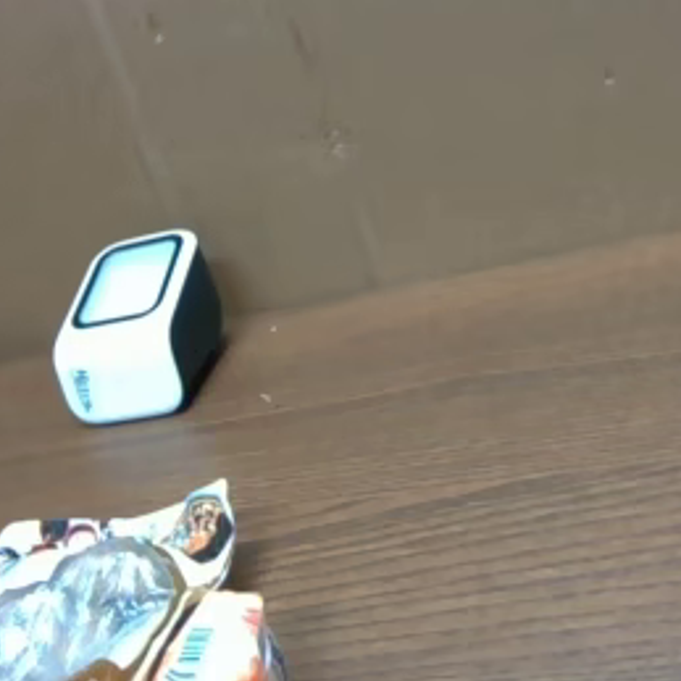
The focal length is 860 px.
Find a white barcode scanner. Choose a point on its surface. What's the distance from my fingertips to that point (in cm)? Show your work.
Where the fingertips would meet: pixel (374, 628), depth ≈ 9.5 cm
White barcode scanner: pixel (135, 353), depth ≈ 55.6 cm
Ahead = object depth - fingertip depth = 55.6 - 9.5 = 46.1 cm
Right of the fingertips ≈ -15.7 cm
Down from the fingertips ≈ -0.9 cm
Total distance = √(ahead² + right² + down²) = √(46.1² + (-15.7)² + (-0.9)²) = 48.7 cm
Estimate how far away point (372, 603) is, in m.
0.363
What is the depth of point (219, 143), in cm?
63.7
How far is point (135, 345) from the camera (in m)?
0.555
